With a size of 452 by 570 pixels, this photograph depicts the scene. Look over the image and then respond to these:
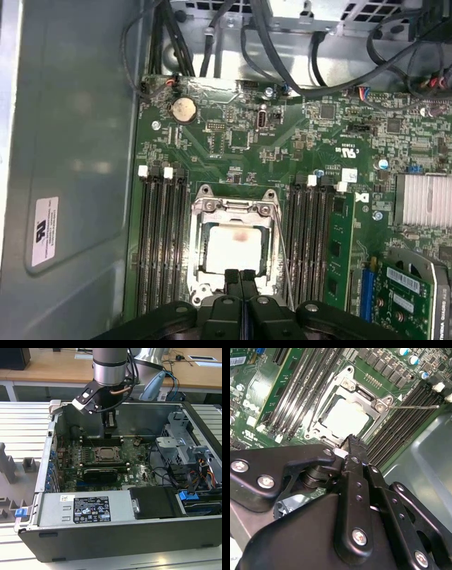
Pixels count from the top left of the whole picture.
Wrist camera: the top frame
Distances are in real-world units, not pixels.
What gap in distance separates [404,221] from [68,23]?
264mm

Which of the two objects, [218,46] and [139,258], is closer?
[139,258]

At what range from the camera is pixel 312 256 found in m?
0.234

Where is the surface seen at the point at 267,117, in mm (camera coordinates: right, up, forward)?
(37, 47, 240)

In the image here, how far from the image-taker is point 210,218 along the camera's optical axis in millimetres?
232

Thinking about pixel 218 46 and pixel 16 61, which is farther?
pixel 218 46

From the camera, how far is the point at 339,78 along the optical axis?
9.97 inches

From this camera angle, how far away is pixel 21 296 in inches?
4.61

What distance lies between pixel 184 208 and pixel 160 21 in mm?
171

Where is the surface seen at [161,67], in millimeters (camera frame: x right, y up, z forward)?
(-58, 97, 258)

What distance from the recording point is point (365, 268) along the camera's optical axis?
234 mm

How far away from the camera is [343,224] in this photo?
21.4 centimetres

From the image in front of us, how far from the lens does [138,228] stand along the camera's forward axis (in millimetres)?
239

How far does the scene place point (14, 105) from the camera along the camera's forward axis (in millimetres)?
92

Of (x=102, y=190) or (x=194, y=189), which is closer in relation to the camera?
(x=102, y=190)

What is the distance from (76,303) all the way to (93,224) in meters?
0.047

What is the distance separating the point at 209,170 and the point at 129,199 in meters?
0.072
